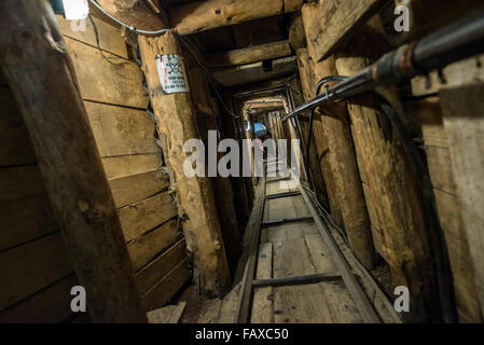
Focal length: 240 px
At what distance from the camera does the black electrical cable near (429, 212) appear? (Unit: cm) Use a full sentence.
The black electrical cable near (429, 212) appears at a camera distance of 98.0 centimetres.

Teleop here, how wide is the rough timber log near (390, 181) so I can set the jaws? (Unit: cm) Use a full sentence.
To fit around the rough timber log near (390, 181), the fingers should spread 22.5 centimetres.

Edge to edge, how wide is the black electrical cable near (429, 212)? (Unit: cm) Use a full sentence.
Measured across, the black electrical cable near (429, 212) comes to 3.7 centimetres.

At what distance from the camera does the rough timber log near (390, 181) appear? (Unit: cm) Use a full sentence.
In camera coordinates, the rough timber log near (390, 181) has a depth of 113.7 centimetres.

